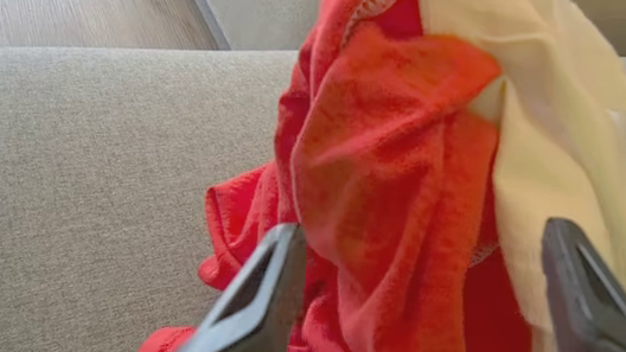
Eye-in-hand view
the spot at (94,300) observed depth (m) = 0.230
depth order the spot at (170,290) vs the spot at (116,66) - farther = spot at (116,66)
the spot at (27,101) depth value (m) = 0.298
